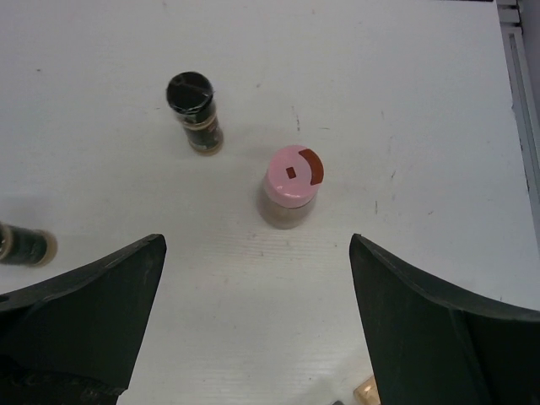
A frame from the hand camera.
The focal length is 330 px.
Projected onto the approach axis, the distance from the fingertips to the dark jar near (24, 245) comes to 8.2 centimeters.
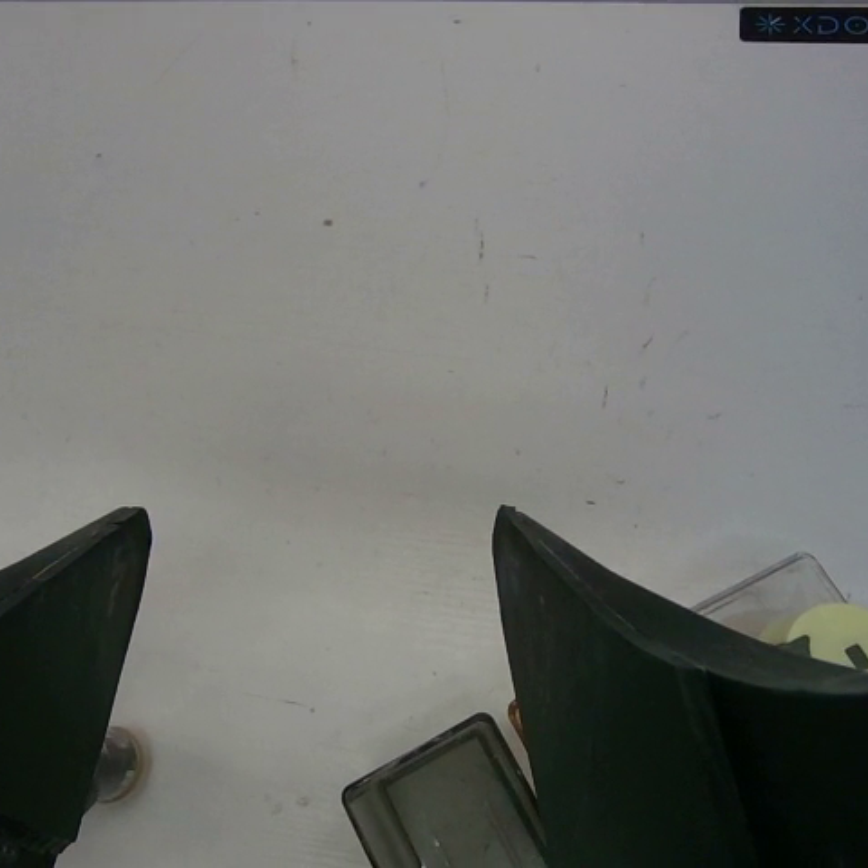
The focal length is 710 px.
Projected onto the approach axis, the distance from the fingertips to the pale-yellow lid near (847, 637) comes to 3.5 centimeters.
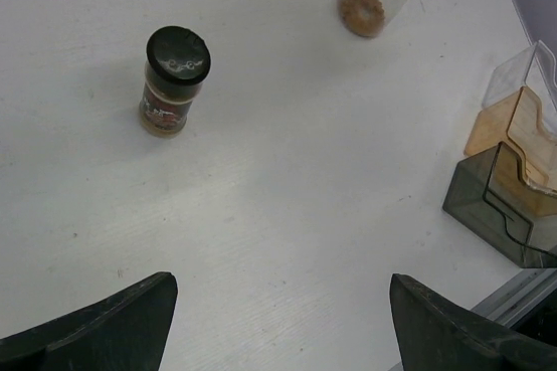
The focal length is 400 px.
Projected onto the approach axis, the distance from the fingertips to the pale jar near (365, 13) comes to 38.4 centimeters.
